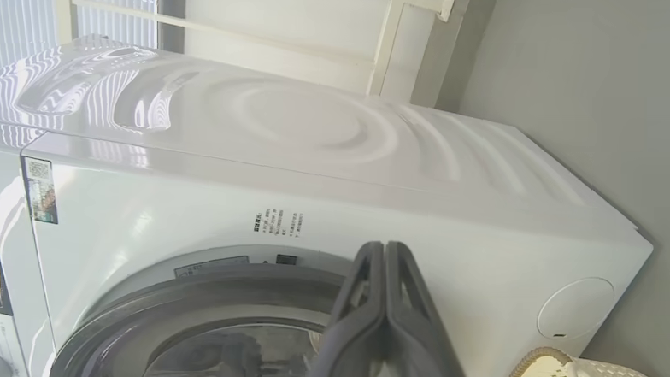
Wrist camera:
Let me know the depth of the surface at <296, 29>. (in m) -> Close to 1.381 metres.
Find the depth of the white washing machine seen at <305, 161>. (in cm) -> Maybe 49.6 centimetres.
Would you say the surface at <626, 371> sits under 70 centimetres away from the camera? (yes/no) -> yes
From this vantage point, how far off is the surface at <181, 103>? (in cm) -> Close to 56.9 centimetres.
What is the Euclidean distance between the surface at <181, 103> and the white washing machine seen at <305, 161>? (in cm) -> The distance is about 19.4 centimetres.
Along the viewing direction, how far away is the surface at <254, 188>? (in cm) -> I'd estimate 41.7 centimetres.
